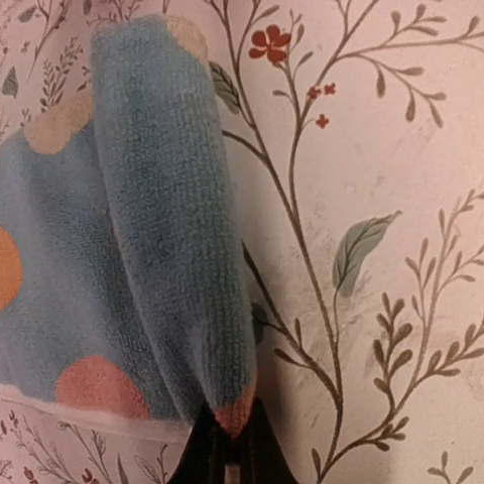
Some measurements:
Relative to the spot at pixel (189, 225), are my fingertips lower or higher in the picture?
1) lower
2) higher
1) lower
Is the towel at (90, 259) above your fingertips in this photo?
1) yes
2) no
1) yes
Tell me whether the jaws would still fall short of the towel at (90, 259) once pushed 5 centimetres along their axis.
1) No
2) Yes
1) No
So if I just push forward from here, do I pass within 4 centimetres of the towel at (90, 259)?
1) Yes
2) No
2) No
